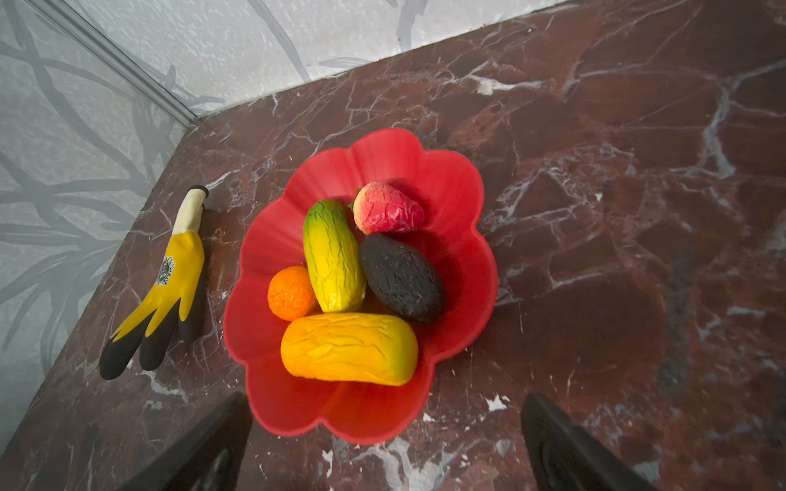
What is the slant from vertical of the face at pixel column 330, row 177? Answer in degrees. 43°
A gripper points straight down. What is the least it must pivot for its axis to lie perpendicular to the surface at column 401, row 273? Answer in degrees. 7°
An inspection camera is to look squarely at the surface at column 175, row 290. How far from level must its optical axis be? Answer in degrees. 70°
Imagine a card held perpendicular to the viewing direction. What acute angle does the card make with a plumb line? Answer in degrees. 56°
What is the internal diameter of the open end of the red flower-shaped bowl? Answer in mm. 236 mm
